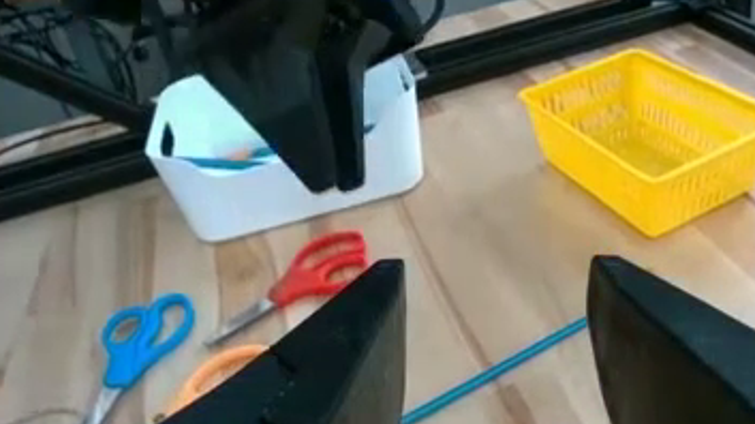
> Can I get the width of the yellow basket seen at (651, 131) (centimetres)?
16.5 cm.
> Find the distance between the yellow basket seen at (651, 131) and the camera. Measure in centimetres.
54.1 cm.
